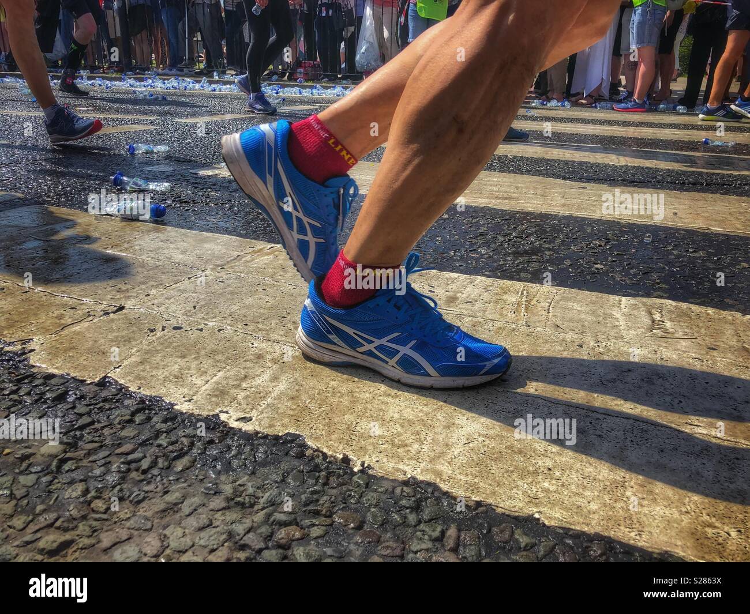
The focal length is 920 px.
Operator: How wide is the red sock with text located at (349, 282) where the fingers would close on it (metres)? Tell me briefly.
Robot: 0.07 m or so.
Operator: What depth does the camera see the red sock with text located at (349, 282) at (metres)? Tell me briefly.
Robot: Roughly 1.28 m from the viewpoint.
Operator: Work out how long the plastic water bottle located at (132, 211) is. [metres] Tell me briefly.
Robot: Probably 0.15 m.
Operator: So which is further, the plastic water bottle located at (132, 211) or the white rubber outsole located at (384, 368)? Tell me briefly.
Robot: I'd go with the plastic water bottle.
Operator: Looking at this picture, how long is the white rubber outsole located at (384, 368) (metres)? Tell me briefly.
Robot: 0.30 m or so.
Operator: what length is the blue running shoe located at (399, 339)
[metres] Tell me briefly.
Robot: Approximately 0.30 m.
